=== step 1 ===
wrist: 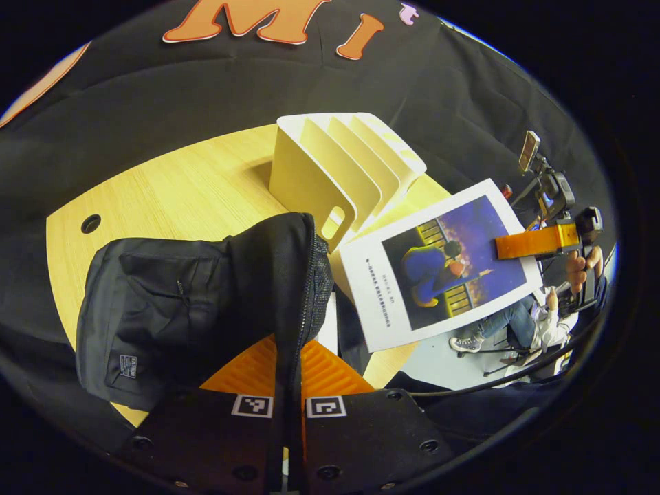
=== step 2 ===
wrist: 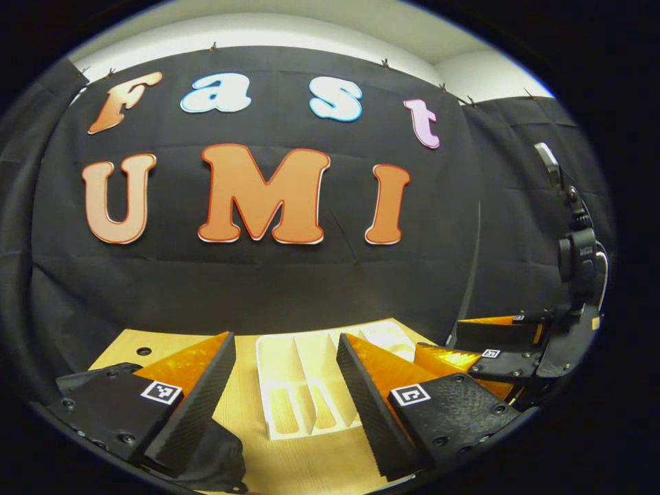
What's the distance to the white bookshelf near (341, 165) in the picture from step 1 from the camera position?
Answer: Around 401mm.
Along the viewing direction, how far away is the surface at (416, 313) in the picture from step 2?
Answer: It's 879mm away.
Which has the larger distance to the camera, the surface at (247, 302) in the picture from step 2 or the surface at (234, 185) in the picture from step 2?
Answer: The surface at (247, 302) in the picture from step 2 is the more distant one.
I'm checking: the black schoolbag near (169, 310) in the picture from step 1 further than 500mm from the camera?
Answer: no
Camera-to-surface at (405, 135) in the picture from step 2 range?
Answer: About 699mm from the camera.
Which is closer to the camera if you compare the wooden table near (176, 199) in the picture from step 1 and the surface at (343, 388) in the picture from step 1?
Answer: The surface at (343, 388) in the picture from step 1, it seems.
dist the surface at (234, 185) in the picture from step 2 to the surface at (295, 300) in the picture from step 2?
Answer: Around 455mm.
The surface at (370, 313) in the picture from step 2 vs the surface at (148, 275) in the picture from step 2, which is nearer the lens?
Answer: Going with the surface at (148, 275) in the picture from step 2.
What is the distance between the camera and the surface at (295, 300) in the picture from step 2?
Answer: I'd estimate 710mm.
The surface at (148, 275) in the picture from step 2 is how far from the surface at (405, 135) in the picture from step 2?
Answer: I'd say 1060mm.
